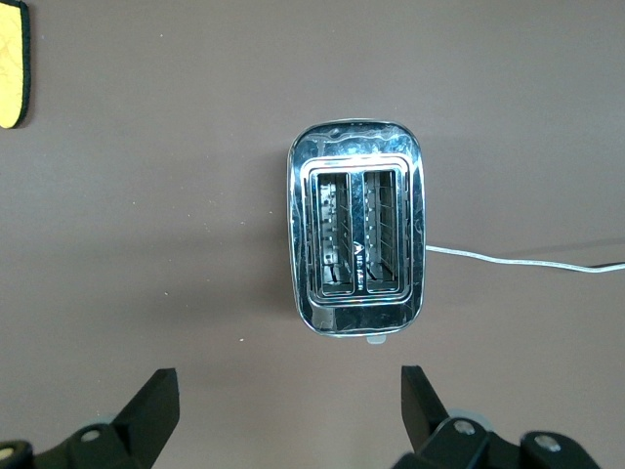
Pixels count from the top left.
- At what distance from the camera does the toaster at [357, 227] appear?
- 423 millimetres
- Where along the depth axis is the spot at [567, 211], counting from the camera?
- 604 millimetres
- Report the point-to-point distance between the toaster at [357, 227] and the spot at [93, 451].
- 348 millimetres
